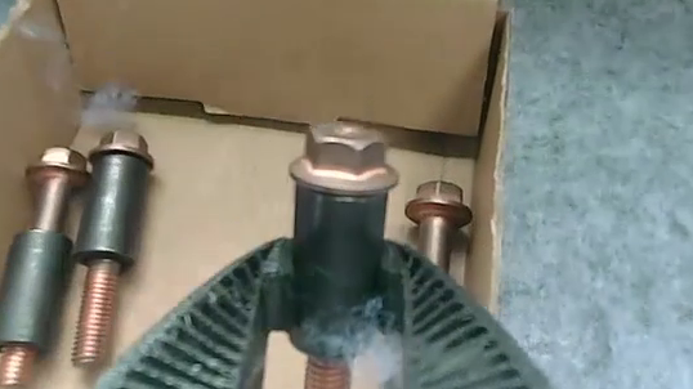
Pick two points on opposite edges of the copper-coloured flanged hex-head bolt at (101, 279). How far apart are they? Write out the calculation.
Real size ~ 7.3 cm
Opposite edges: (88, 365), (125, 130)
Size in pixels = sqrt((125 - 88)**2 + (365 - 130)**2) = 238 px
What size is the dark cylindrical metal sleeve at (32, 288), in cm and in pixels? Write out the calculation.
Real size ~ 3.2 cm
Opposite edges: (18, 341), (47, 232)
Size in pixels = sqrt((47 - 18)**2 + (341 - 232)**2) = 113 px
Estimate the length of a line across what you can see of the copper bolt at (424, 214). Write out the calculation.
Real size ~ 1.7 cm
Opposite edges: (406, 206), (456, 230)
Size in pixels = sqrt((456 - 406)**2 + (230 - 206)**2) = 55 px
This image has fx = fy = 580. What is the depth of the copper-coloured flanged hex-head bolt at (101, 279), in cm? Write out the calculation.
Depth = focal length * real size / size in pixels = 580 * 7.3 / 238 = 17.8 cm
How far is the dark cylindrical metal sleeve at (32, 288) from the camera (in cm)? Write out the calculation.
Depth = focal length * real size / size in pixels = 580 * 3.2 / 113 = 16.4 cm
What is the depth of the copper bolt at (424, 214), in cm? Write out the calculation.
Depth = focal length * real size / size in pixels = 580 * 1.7 / 55 = 17.9 cm
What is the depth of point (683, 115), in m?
0.205
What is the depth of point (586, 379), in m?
0.163
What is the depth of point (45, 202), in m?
0.186
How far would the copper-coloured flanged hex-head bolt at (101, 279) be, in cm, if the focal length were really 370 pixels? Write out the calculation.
Depth = focal length * real size / size in pixels = 370 * 7.3 / 238 = 11.3 cm
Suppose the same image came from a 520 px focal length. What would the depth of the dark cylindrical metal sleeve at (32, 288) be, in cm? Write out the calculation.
Depth = focal length * real size / size in pixels = 520 * 3.2 / 113 = 14.7 cm
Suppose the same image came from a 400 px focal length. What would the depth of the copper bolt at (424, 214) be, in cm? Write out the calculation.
Depth = focal length * real size / size in pixels = 400 * 1.7 / 55 = 12.4 cm
